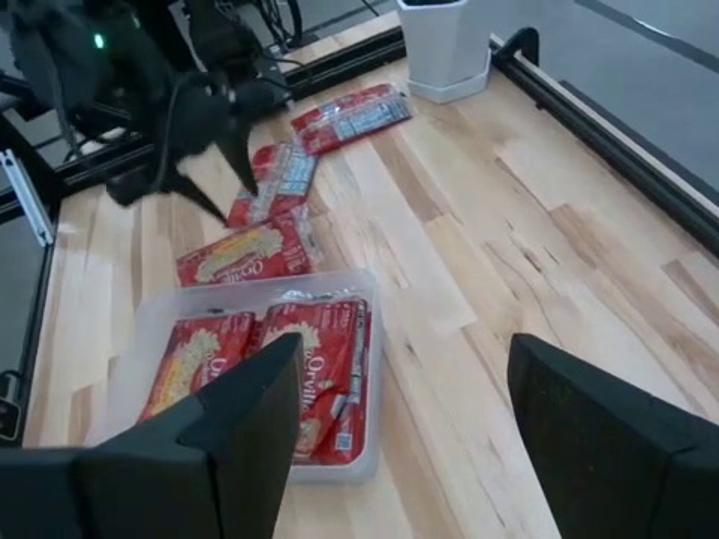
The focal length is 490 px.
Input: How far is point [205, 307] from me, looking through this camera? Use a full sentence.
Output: Point [205, 307] sits 521 millimetres from the camera.
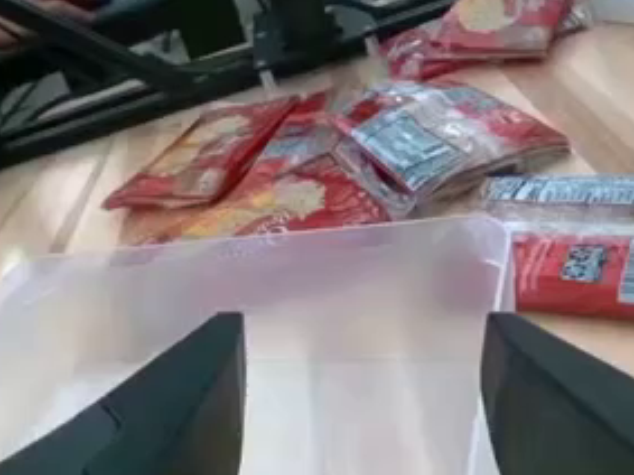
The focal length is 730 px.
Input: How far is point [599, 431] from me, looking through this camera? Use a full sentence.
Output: Point [599, 431] sits 71 millimetres from the camera.
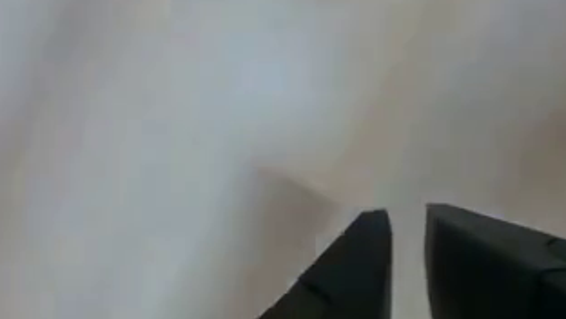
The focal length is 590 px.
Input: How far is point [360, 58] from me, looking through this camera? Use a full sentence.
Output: Point [360, 58] sits 221 millimetres from the camera.
